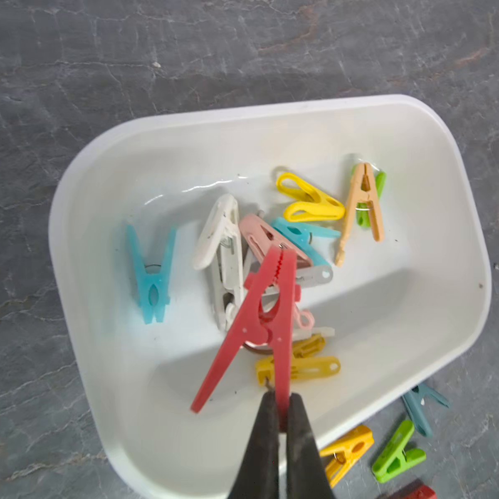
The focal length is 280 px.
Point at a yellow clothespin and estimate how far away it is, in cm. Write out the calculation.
Pixel: (319, 206)
Edges: (295, 222), (316, 188)
Size in the image = √((316 − 295)² + (222 − 188)²) = 40 px
Physical size ≈ 3.0 cm
Depth = focal length × physical size ÷ size in the image = 280 × 3.0 ÷ 40 = 21.0 cm
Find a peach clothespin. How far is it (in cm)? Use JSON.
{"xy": [364, 184], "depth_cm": 22.2}
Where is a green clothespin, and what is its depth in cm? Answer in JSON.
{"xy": [397, 460], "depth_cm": 22.4}
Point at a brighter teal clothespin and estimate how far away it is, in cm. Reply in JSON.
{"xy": [153, 283], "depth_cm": 16.2}
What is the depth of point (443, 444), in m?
0.252
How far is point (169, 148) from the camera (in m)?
0.141
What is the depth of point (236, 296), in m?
0.173
